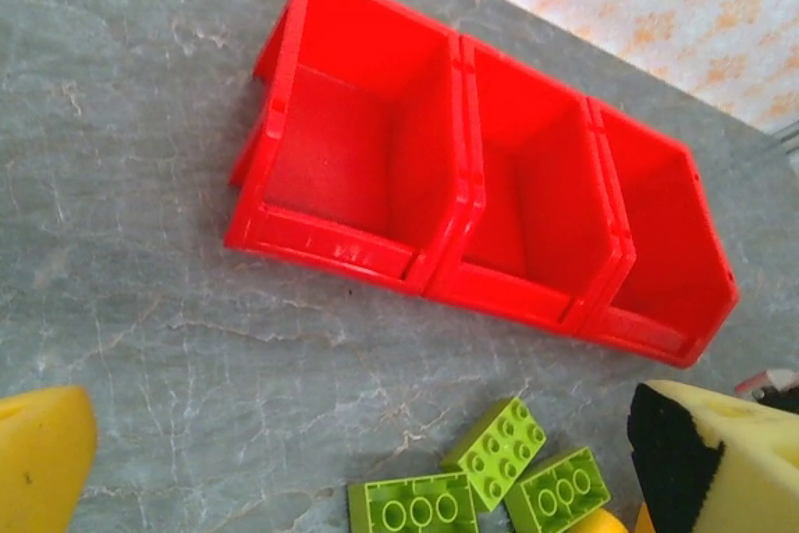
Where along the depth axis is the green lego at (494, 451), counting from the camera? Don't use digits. thirty-one centimetres
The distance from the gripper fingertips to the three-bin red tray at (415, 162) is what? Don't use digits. twenty-eight centimetres
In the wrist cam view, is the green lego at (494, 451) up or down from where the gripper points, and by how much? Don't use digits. down: nineteen centimetres
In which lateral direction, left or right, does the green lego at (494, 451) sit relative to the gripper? right
